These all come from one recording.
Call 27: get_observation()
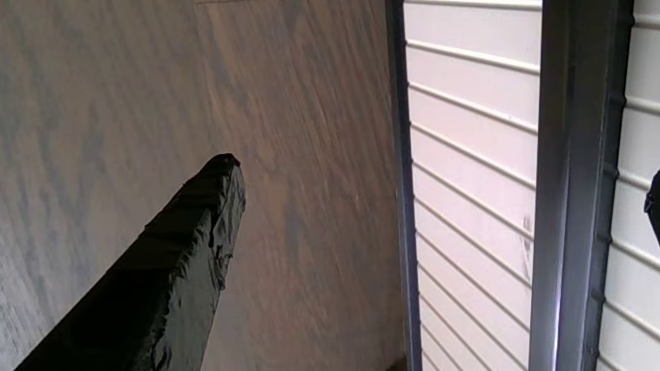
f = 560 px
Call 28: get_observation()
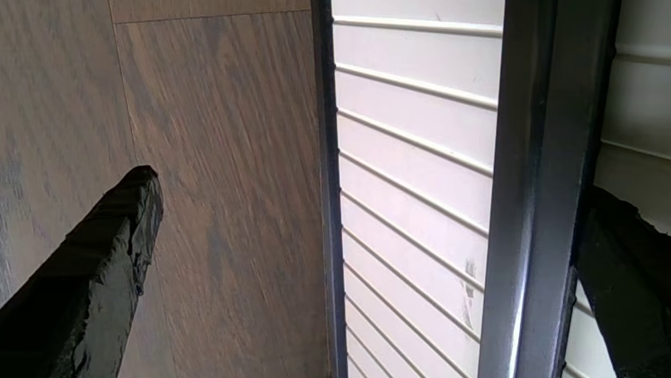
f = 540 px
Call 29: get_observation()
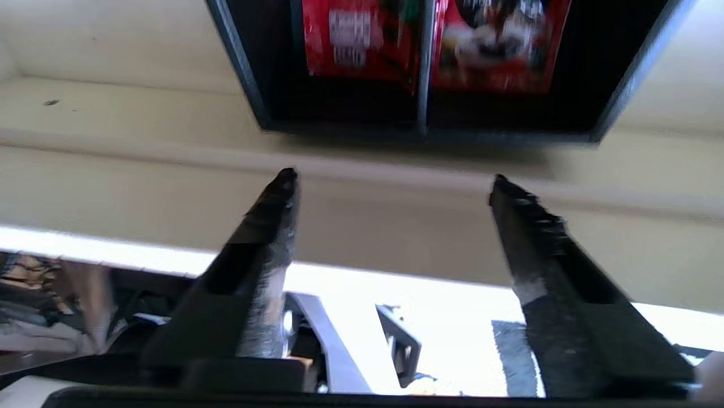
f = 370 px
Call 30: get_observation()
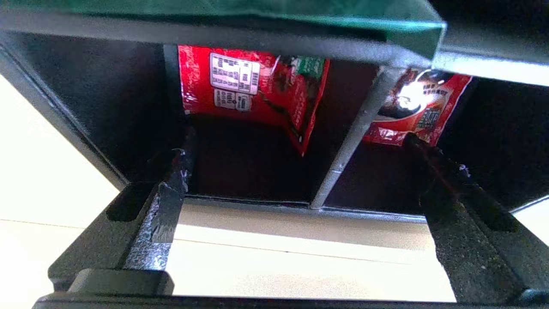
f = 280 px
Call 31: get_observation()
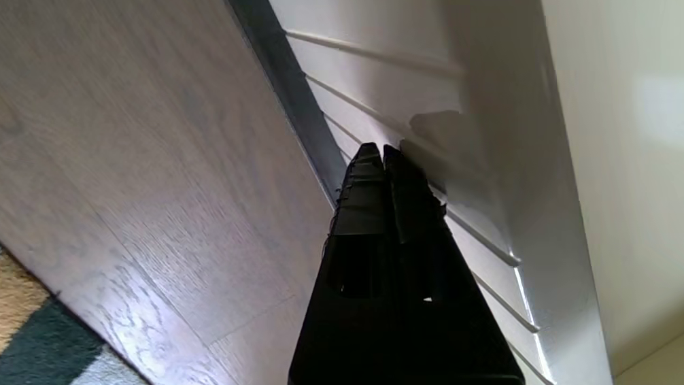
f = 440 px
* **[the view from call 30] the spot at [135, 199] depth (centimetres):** 8.2
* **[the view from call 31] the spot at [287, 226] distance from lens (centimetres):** 54.6
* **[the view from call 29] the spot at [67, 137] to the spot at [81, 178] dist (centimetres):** 3.6
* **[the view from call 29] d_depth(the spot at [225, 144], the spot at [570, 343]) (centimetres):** 13.6
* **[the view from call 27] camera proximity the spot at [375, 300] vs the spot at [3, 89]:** spot at [3, 89]
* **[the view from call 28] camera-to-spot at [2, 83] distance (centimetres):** 30.5
